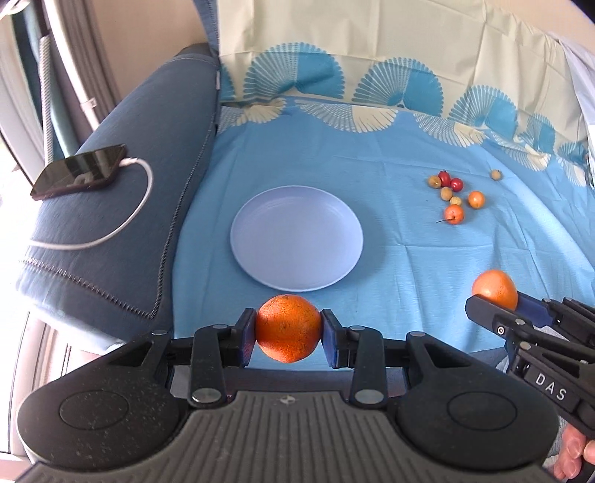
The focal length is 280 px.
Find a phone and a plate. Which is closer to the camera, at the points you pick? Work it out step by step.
Phone: pixel (92, 170), depth ≈ 28.2 cm
Plate: pixel (296, 239), depth ≈ 43.0 cm
Comparison: 28.2 < 43.0
Answer: phone
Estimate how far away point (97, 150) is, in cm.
30.4
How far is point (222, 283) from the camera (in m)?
0.384
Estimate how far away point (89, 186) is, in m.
0.270
